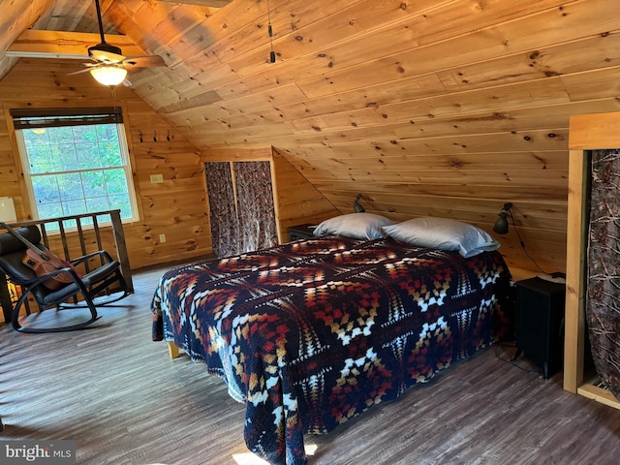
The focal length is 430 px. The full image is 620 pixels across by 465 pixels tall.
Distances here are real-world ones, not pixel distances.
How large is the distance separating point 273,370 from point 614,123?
1.87 meters

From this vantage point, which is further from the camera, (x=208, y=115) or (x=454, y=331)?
(x=208, y=115)

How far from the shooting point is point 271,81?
10.4ft

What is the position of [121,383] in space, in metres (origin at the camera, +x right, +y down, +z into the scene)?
(-1.22, 0.98, 2.80)

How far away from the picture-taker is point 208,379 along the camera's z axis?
2.79m

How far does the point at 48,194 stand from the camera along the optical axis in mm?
4941

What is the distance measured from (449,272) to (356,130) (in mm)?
1256

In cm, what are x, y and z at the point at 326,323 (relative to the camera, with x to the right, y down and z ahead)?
(8, 44, 212)

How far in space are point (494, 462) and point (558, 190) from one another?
1653 mm

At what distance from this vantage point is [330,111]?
3137mm

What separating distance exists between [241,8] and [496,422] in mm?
2705

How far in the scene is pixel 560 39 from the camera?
1727 millimetres

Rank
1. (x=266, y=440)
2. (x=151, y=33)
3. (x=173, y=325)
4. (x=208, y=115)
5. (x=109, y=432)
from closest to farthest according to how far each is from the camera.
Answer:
1. (x=266, y=440)
2. (x=109, y=432)
3. (x=173, y=325)
4. (x=151, y=33)
5. (x=208, y=115)

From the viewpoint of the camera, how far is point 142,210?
18.0 feet

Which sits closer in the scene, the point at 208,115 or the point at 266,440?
the point at 266,440

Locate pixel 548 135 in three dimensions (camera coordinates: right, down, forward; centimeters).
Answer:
(127, -52, 229)

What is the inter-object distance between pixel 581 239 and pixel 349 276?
4.02ft

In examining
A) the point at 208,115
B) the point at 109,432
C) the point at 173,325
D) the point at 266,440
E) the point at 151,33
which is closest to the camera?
the point at 266,440

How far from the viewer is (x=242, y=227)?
209 inches

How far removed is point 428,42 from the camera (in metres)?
2.07

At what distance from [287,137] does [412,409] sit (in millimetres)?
2594

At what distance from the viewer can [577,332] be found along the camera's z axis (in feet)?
7.58

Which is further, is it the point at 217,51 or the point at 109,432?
the point at 217,51
